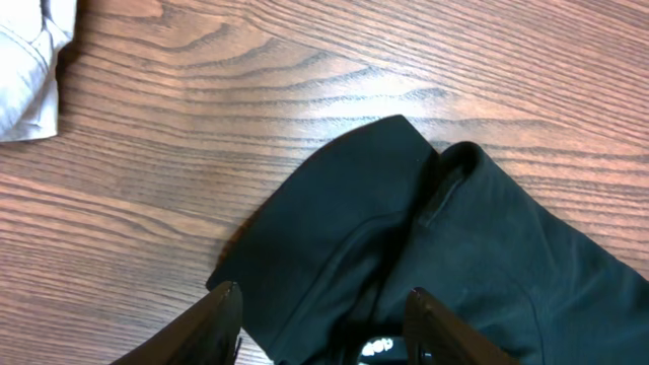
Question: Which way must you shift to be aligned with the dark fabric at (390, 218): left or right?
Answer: Pretty sure it's right.

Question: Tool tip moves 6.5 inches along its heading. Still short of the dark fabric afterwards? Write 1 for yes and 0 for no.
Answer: 0

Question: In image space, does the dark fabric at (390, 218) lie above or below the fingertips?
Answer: In the picture, the dark fabric at (390, 218) is above the fingertips.

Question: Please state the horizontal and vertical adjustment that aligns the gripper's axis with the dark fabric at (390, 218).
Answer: The gripper should go 1.7 inches to the right and 1.7 inches down.

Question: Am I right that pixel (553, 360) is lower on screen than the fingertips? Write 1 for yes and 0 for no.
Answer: 1.

